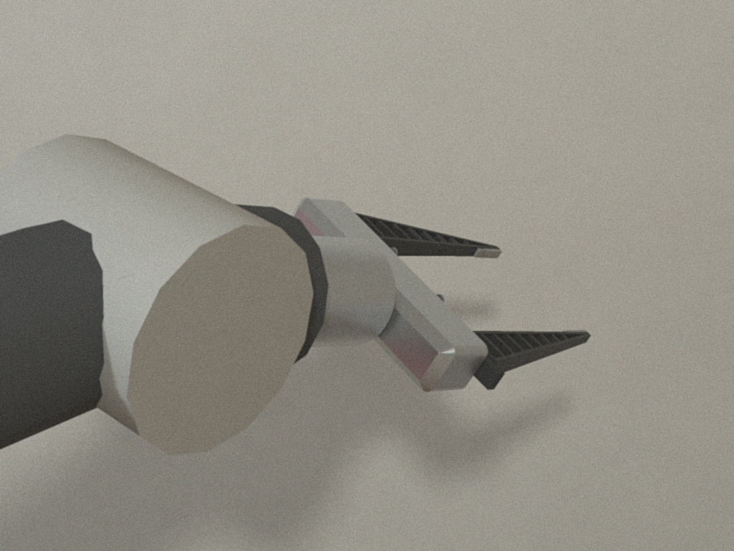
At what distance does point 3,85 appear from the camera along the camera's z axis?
2.893 feet

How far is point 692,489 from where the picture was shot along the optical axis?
3.561ft

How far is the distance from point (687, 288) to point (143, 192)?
548 mm

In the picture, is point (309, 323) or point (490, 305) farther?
point (490, 305)

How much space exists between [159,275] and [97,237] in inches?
1.29

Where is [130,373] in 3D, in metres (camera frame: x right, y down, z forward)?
(-0.079, 0.032, 0.498)

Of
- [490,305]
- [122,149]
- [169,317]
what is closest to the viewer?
[169,317]

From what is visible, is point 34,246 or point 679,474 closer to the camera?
point 34,246

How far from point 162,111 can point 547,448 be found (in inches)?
14.46

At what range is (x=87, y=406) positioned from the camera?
1.702 ft

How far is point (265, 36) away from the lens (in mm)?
878

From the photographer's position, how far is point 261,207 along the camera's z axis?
1.967ft

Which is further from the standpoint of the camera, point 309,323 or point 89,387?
point 309,323

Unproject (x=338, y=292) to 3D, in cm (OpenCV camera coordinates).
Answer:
(-1.2, 0.7, 61.2)

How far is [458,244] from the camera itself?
0.763 m

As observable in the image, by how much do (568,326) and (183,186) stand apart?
50.4cm

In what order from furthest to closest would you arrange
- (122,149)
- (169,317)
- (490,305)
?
(490,305) → (122,149) → (169,317)

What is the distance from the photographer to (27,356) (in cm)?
48.1

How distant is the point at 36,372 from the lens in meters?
0.485

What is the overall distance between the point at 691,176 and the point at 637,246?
0.191ft

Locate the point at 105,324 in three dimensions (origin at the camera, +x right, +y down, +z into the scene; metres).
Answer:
(-0.087, 0.016, 0.502)

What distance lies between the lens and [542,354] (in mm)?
712

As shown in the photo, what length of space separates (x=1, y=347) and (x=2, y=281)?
2.4cm
